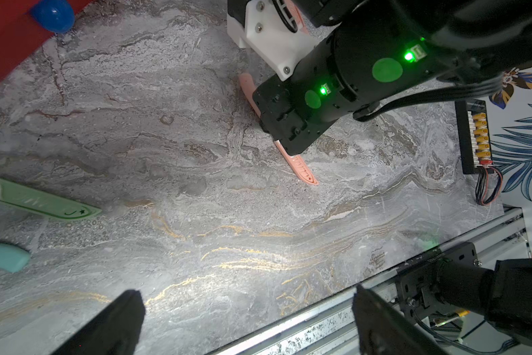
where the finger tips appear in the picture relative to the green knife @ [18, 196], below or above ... below
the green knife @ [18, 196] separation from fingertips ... 23.4 cm
